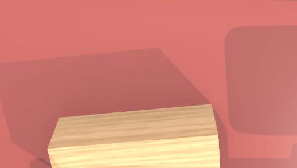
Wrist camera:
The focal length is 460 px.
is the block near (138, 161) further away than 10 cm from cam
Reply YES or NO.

YES.

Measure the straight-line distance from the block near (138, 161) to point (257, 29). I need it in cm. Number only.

7.4

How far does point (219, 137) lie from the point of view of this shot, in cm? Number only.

21.5

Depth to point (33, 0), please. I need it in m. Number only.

0.188

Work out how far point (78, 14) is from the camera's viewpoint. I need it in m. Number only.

0.190

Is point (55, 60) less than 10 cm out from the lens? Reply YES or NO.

NO.

